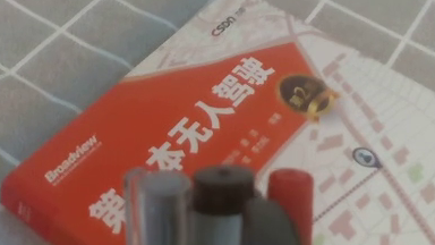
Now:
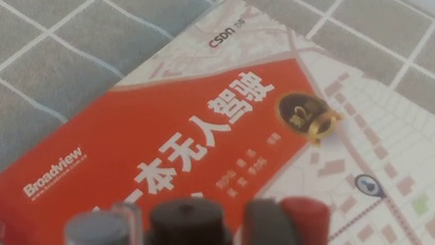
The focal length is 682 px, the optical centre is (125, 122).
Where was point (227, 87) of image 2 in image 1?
[230, 73]
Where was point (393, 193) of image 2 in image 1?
[389, 163]
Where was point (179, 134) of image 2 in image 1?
[186, 119]
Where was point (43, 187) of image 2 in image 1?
[63, 173]
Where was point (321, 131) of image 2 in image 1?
[319, 109]
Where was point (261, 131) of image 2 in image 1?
[262, 112]
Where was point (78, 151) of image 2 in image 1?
[93, 139]
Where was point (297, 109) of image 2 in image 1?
[296, 90]
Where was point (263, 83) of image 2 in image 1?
[264, 67]
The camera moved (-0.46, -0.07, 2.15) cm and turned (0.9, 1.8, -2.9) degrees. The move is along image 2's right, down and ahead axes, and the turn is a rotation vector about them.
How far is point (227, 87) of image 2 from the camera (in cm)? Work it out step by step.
Same point in image 1: (230, 73)
Lens distortion: small
Without the rotation = (230, 73) rotated by (-0.9, -1.8, 2.9) degrees = (210, 89)
Disparity in x = 210 - 227 = -17 px
Pixels from centre = 210 - 125 = 85 px
Depth = (focal length * move right - pixels from centre * move ahead) / disparity = (682 * (-0.46) - 85 * 2.15) / (-17) = (-313.72 - 182.75) / (-17) = -496.47 / (-17) = 29.2 cm
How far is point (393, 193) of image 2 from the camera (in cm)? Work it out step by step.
Same point in image 1: (389, 163)
Lens distortion: small
Without the rotation = (389, 163) rotated by (-0.9, -1.8, 2.9) degrees = (362, 186)
Disparity in x = 362 - 393 = -31 px
Pixels from centre = 362 - 125 = 237 px
Depth = (focal length * move right - pixels from centre * move ahead) / disparity = (682 * (-0.46) - 237 * 2.15) / (-31) = (-313.72 - 509.55) / (-31) = -823.27 / (-31) = 26.6 cm
